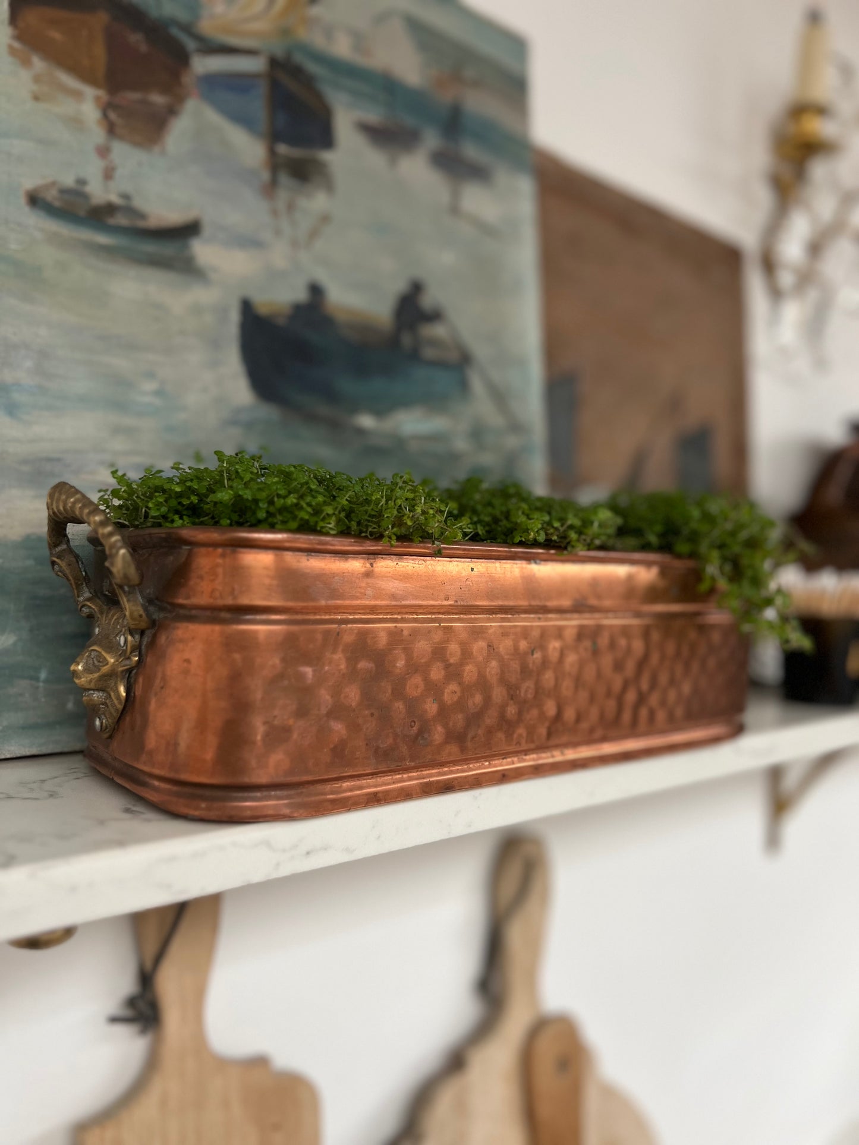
Q: What's the range from the camera to the antique copper planter? I need it in cm.
A: 51.9 centimetres
Q: How far back from the baby tears foliage near (478, 514) is the surface at (397, 96) along the optical axis? I need it in cm.
A: 16.5 centimetres
Q: Depth reading at the surface at (596, 825)? I need it in cm.
A: 87.5 centimetres
Q: Which one is closer up, the surface at (508, 766) or the surface at (223, 193)?
A: the surface at (508, 766)
Q: Please compute the straight-line distance between the surface at (508, 766) and the antique copper planter near (380, 663). I need it in cm.
A: 9.8 centimetres
Q: Estimate the true distance between the baby tears foliage near (478, 514) and the surface at (397, 96). I need it in cm.
A: 33.2 centimetres
